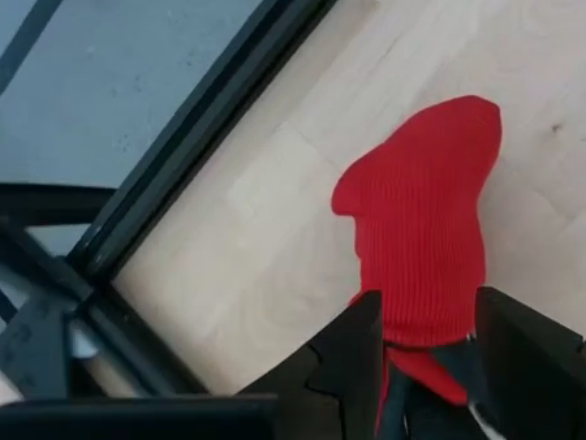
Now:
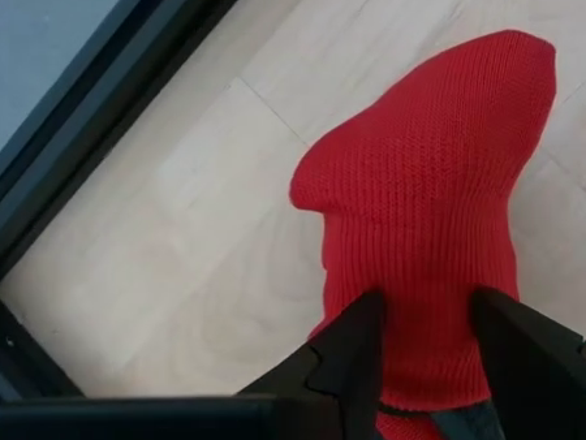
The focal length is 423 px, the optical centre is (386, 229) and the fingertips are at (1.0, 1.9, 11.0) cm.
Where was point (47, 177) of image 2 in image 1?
[154, 198]
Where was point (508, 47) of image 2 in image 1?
[470, 107]
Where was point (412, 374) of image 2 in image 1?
[414, 319]
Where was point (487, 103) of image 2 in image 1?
[455, 143]
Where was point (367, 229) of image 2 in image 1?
[383, 225]
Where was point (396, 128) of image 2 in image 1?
[400, 160]
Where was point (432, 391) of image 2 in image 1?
[428, 332]
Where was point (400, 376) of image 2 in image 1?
[406, 321]
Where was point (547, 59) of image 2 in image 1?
[495, 114]
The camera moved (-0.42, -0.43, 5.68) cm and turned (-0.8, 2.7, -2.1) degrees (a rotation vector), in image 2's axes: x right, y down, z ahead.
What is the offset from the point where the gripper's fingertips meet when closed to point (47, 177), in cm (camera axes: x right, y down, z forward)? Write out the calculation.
In image 1: (154, 198)
Lens distortion: small
Without the rotation = (154, 198) rotated by (0.8, -2.7, 2.1) degrees = (129, 182)
Parallax in x = 129 - 47 = 82 px
Pixels from centre = 129 - 386 = -257 px
Depth = (focal length * move right - pixels from centre * move ahead) / parallax = (423 * (-0.42) - (-257) * 5.68) / 82 = (-177.66 - (-1459.76)) / 82 = 1282.1 / 82 = 15.6 cm
Right of the camera ≈ -12.7 cm
Down from the camera ≈ -1.9 cm
From the fingertips = (right, down, depth) - fingertips = (-12.7, -1.9, 15.6) - (1.0, 1.9, 11.0) = (-13.7, -3.8, 4.6) cm
Would closing now pinch that exact spot? no
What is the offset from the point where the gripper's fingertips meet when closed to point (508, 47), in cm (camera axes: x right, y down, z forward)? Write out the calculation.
In image 1: (470, 107)
Lens distortion: small
Without the rotation = (470, 107) rotated by (0.8, -2.7, 2.1) degrees = (454, 104)
Parallax in y = 104 - 47 = 57 px
Pixels from centre = 104 - 229 = -125 px
Depth = (focal length * move down - pixels from centre * move ahead) / parallax = (423 * (-0.43) - (-125) * 5.68) / 57 = (-181.89 - (-710)) / 57 = 528.11 / 57 = 9.3 cm
Right of the camera = (x - centre x) * depth / focal length = (508 - 386) * 9.3 / 423 = 2.7 cm
Down from the camera = (y - centre y) * depth / focal length = (47 - 229) * 9.3 / 423 = -4.0 cm
From the fingertips = (right, down, depth) - fingertips = (2.7, -4.0, 9.3) - (1.0, 1.9, 11.0) = (1.7, -5.9, -1.7) cm
Would closing now pinch that exact spot? no
